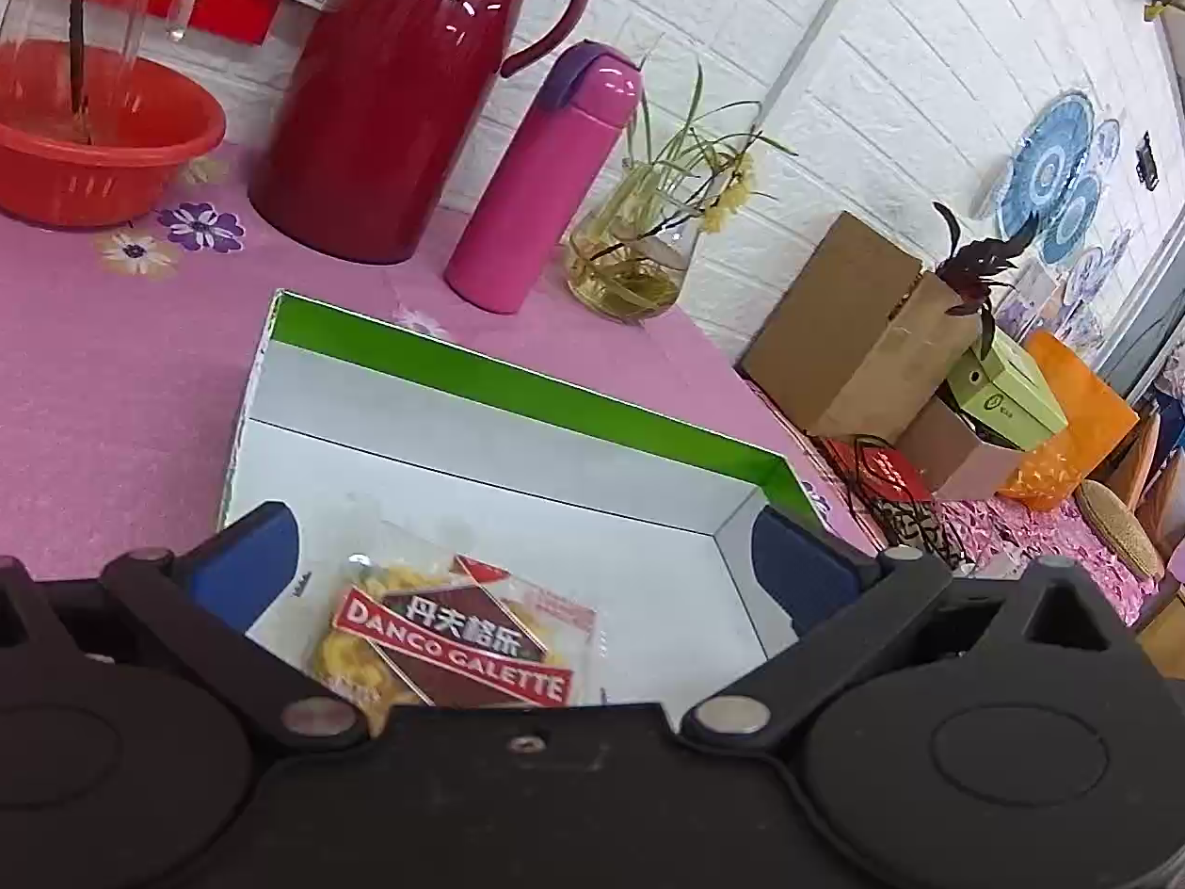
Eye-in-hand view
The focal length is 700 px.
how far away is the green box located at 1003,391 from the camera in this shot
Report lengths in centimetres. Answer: Around 85.7 cm.
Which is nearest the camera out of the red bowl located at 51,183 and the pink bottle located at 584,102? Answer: The red bowl.
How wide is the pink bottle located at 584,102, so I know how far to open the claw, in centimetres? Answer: Around 6.0 cm.
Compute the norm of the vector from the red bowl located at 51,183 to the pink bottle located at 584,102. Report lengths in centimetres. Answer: Around 31.9 cm.
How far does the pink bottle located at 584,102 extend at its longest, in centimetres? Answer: Around 20.0 cm.
